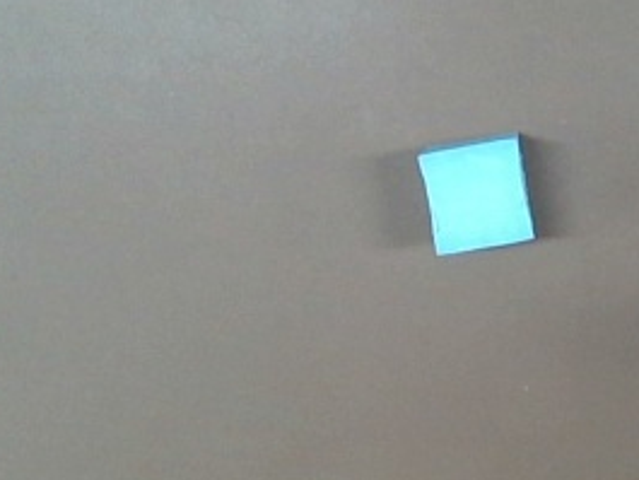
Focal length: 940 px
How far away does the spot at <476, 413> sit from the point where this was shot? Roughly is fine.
629 millimeters

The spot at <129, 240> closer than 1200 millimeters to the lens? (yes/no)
yes

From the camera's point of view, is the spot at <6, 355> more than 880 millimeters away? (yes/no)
no

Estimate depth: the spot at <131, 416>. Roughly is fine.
675 millimeters

